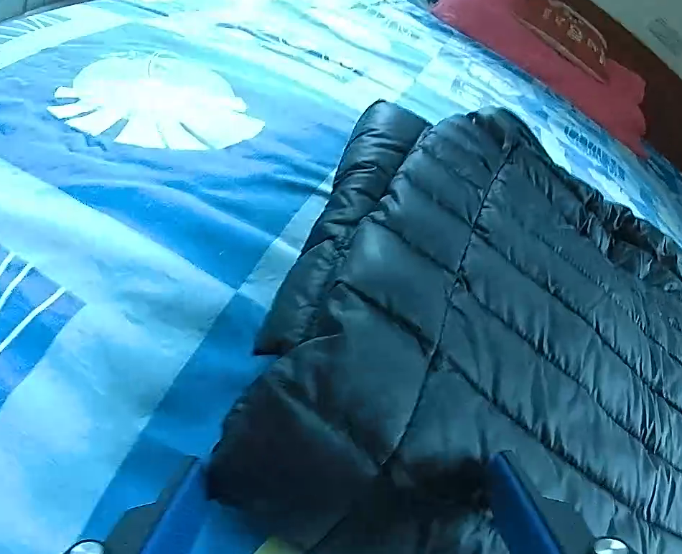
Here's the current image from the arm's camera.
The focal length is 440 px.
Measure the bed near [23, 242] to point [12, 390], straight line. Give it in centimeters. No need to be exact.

approx. 7 cm

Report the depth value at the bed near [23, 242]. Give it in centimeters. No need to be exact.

approx. 15 cm

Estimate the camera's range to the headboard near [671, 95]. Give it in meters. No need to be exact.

approx. 1.36 m

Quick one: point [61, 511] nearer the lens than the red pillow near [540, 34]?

yes

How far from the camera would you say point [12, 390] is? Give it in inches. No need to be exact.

approx. 4 in

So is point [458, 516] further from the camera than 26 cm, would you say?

no

